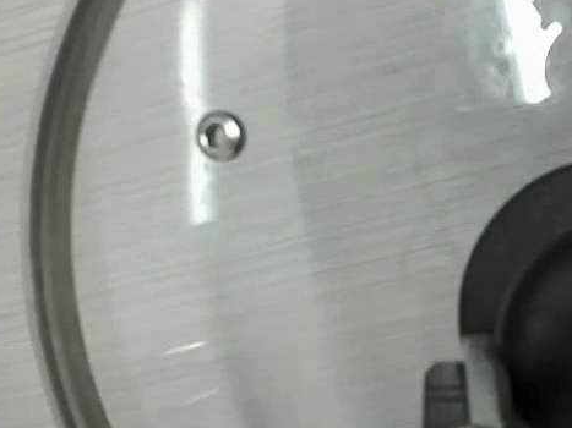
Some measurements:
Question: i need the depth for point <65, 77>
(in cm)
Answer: Around 21.2 centimeters

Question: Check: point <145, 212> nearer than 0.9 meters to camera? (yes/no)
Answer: Yes

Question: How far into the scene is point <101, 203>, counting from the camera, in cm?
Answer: Around 37.8 centimeters

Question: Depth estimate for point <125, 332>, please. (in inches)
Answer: Around 15.3 inches

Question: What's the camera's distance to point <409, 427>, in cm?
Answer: Around 35.9 centimeters

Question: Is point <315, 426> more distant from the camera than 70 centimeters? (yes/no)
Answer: No

